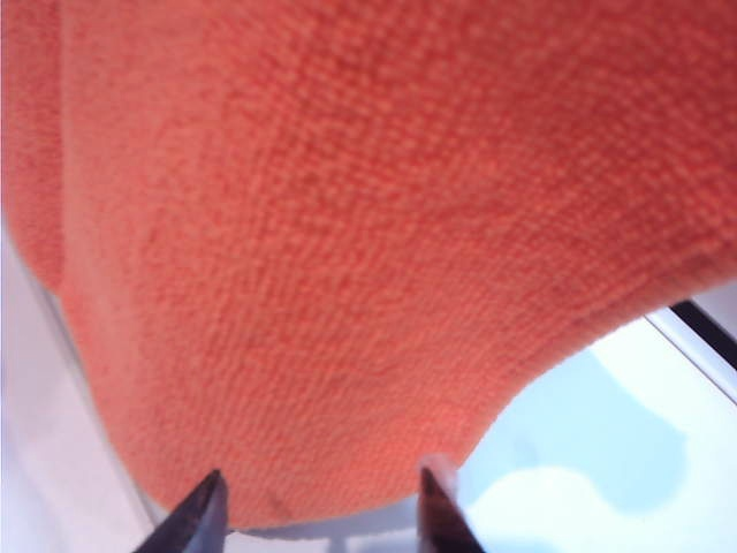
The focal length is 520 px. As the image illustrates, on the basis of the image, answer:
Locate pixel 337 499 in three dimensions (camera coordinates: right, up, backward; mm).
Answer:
(-9, -54, -126)

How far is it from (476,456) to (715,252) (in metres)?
0.156

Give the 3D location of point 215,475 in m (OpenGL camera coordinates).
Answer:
(-0.027, -0.034, -0.090)

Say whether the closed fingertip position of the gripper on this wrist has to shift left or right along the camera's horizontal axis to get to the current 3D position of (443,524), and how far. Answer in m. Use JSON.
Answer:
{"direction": "right", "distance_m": 0.020}

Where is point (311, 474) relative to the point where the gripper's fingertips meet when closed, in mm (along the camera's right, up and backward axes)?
(-6, -9, -25)

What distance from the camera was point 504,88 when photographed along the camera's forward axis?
63 millimetres

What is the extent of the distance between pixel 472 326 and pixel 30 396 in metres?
0.184

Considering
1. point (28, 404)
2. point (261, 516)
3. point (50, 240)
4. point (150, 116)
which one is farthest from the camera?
point (28, 404)

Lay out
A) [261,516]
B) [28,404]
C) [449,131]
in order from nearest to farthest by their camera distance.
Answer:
[449,131] → [261,516] → [28,404]

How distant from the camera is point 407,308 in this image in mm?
90

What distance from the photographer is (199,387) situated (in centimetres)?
11.0

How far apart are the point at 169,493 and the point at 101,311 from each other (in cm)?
5.0

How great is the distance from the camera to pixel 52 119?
0.135m

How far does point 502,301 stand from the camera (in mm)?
90

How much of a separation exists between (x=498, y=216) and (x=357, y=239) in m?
0.021

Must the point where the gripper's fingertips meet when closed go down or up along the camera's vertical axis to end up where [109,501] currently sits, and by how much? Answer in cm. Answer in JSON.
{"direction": "down", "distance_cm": 4.2}

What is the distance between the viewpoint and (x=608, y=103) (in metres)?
0.063

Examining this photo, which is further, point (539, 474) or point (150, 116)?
point (539, 474)

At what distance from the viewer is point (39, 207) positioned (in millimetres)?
158

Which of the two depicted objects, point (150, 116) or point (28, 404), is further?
point (28, 404)

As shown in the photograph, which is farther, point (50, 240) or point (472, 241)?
point (50, 240)

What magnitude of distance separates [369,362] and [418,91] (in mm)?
51

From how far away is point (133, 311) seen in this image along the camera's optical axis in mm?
113

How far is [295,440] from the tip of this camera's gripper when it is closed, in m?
0.019

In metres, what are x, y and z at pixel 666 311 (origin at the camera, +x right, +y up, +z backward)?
(0.140, -0.018, -0.254)

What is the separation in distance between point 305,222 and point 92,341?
10.4cm

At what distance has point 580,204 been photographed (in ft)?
0.242
